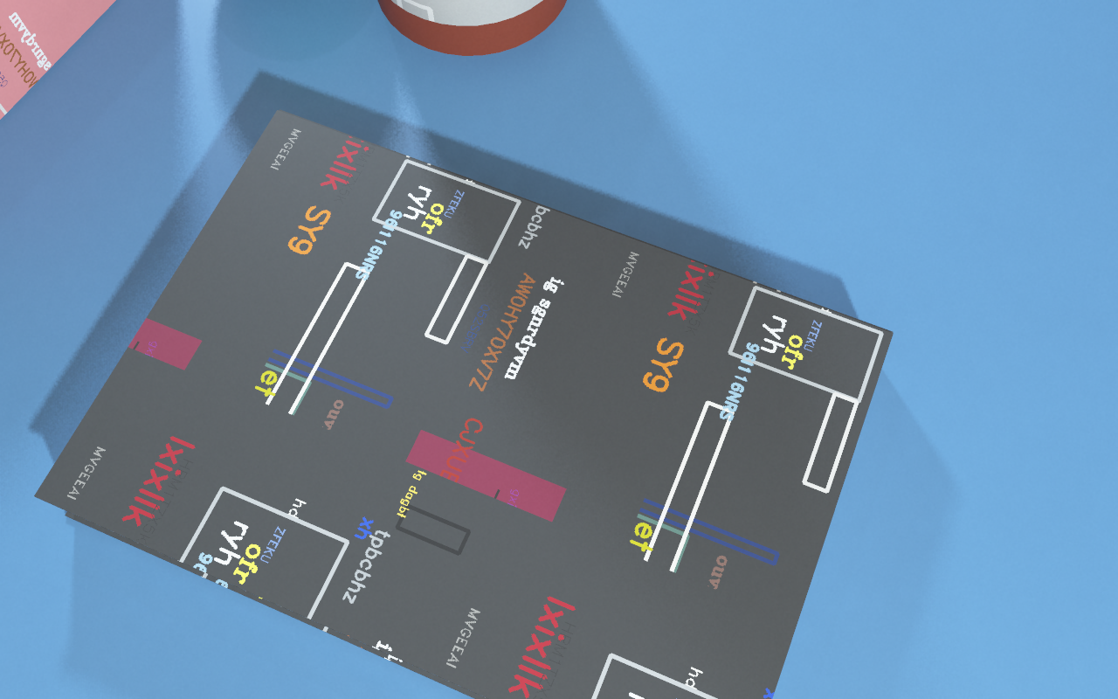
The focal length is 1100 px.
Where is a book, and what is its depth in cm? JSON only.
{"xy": [478, 432], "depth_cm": 29.2}
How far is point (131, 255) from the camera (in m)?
0.34
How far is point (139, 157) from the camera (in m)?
0.35
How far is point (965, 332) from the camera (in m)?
0.32
